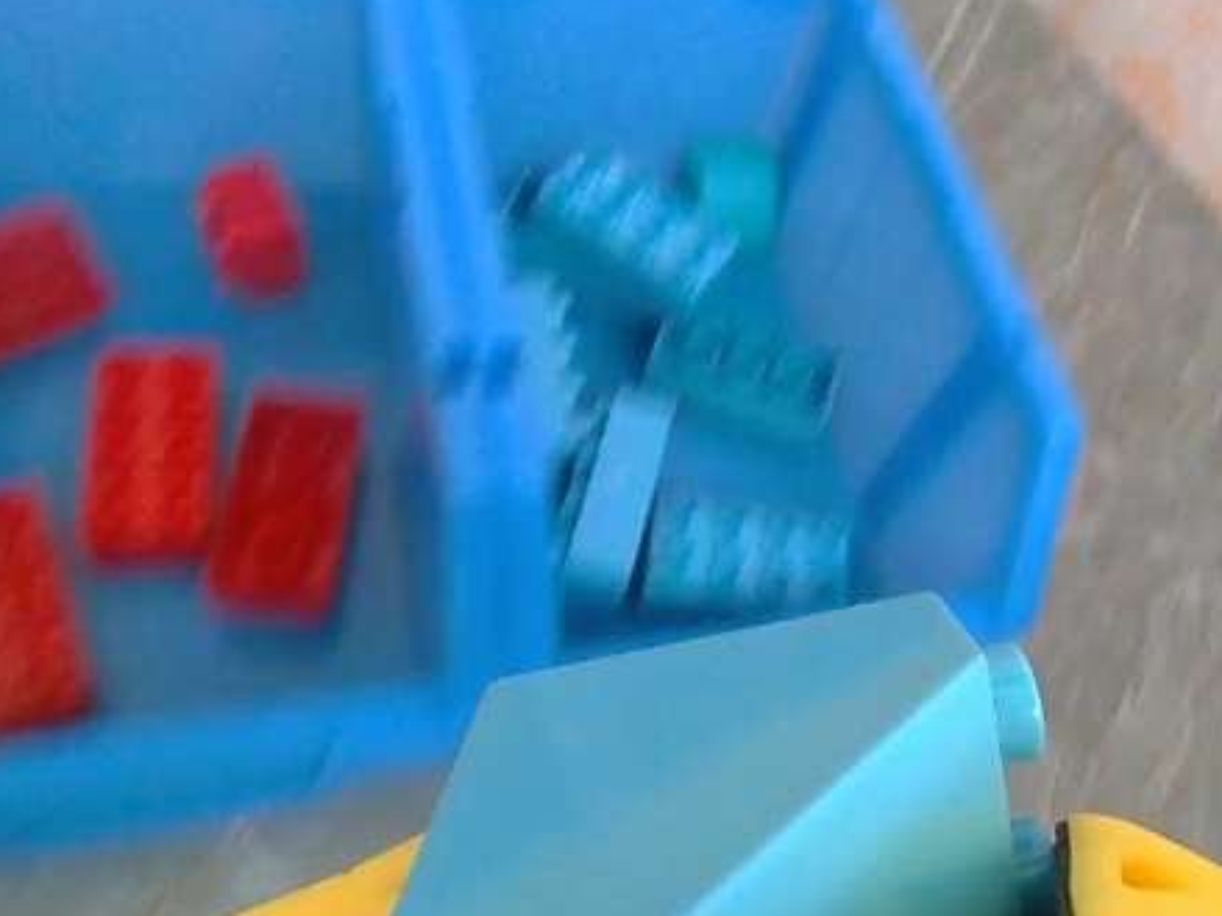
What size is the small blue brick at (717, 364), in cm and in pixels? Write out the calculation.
Real span: about 6.5 cm
Endpoints: (654, 343), (831, 402)
Apparent span = sqrt((831 - 654)^2 + (402 - 343)^2) = 187 px
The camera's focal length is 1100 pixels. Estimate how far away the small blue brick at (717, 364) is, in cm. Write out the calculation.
Depth = focal length * real span / apparent span = 1100 * 6.5 / 187 = 38.2 cm
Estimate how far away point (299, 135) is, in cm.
36.6
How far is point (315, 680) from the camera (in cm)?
30.5
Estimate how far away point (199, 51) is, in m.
0.33
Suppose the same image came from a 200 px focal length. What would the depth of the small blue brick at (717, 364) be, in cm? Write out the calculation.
Depth = focal length * real span / apparent span = 200 * 6.5 / 187 = 7.0 cm
